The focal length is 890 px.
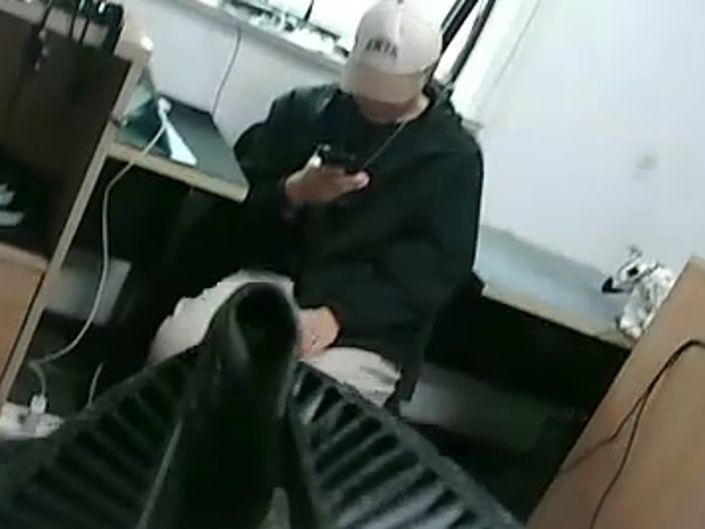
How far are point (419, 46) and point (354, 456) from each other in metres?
1.584

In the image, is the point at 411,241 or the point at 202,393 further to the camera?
the point at 411,241

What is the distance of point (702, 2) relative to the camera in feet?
8.505

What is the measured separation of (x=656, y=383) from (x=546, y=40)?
109.2 centimetres

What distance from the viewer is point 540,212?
2.753 meters

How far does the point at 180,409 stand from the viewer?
0.368ft

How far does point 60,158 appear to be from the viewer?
1486mm

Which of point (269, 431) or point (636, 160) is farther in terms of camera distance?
point (636, 160)

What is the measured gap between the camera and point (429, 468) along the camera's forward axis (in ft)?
0.338

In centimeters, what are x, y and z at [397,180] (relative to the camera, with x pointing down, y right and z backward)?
(-16.2, 8.7, -171.4)

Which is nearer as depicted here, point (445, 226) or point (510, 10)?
point (445, 226)

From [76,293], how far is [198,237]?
277 millimetres

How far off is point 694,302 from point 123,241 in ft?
3.858

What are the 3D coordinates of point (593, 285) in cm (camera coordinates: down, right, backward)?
(5.3, 63.0, -238.2)

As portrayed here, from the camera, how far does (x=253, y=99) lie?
2406 mm

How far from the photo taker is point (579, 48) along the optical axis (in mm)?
2576

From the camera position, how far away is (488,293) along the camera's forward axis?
1.952 meters

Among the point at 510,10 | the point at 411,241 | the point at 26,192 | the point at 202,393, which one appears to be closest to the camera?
the point at 202,393

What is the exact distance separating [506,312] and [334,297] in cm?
65.4

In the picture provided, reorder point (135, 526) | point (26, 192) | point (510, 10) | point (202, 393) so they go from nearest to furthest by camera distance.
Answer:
1. point (135, 526)
2. point (202, 393)
3. point (26, 192)
4. point (510, 10)

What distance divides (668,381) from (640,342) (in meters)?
0.129

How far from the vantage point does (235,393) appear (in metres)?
0.116

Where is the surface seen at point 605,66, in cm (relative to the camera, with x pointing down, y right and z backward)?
(-57.5, 72.9, -261.3)
